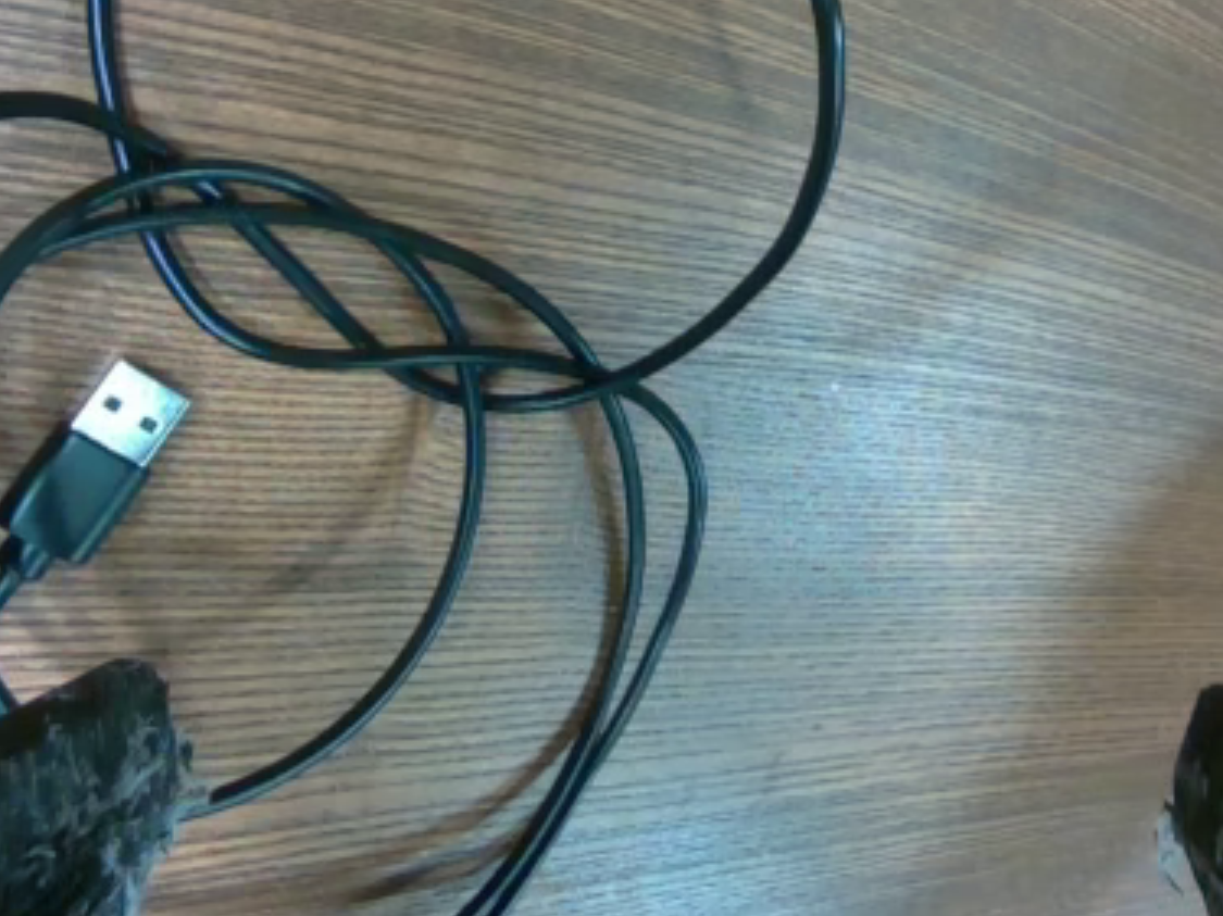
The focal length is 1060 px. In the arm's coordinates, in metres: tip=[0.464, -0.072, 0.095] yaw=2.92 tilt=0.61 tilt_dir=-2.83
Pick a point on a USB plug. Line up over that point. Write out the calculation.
USB plug: pixel (76, 490)
Spot straight below the gripper: (365, 455)
Offset right in the image ≈ -0.045 m
Offset up in the image ≈ 0.002 m
Image right, in the arm's axes = (cos(yaw), sin(yaw)) = (cos(2.92), sin(2.92)) = (-0.976, 0.220)
Image up, in the arm's axes = (-sin(yaw), cos(yaw)) = (-0.220, -0.976)
Move = offset right · image right + offset up · image up = -0.045 · (-0.976, 0.220) + 0.002 · (-0.220, -0.976) = (0.043, -0.012) m
Target = tip + move = (0.464, -0.072) + (0.043, -0.012) = (0.507, -0.084) m
Distance to move = √(0.043² + (-0.012)²) = 0.045 m
Lined up to begin with (within 0.02 m)? 0.045 ≥ 0.02, so no
